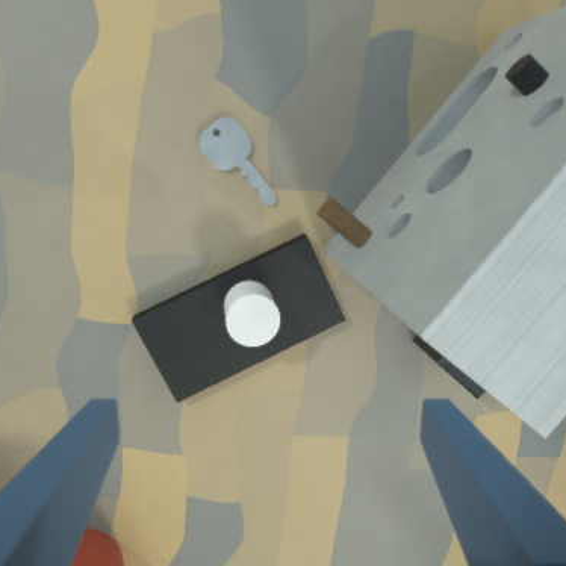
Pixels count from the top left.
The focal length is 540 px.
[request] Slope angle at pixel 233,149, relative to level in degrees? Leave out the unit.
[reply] 0
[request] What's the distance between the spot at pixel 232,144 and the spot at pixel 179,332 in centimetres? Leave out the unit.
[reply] 10.6
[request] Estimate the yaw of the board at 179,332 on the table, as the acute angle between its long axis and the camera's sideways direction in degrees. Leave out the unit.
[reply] 25
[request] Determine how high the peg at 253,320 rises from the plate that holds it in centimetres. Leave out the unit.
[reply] 2.9
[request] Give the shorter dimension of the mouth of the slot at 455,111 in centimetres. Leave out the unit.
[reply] 3.1
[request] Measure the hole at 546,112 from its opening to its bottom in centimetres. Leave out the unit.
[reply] 0.5
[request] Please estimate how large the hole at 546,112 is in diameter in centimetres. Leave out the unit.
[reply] 1.4
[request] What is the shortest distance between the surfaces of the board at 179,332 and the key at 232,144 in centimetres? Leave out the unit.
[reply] 2.3
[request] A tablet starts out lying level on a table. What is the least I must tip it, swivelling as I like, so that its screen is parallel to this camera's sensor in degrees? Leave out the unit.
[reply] 16
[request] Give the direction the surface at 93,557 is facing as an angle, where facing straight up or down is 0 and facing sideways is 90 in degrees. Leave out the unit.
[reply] 83
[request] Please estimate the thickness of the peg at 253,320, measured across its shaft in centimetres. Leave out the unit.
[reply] 2.7
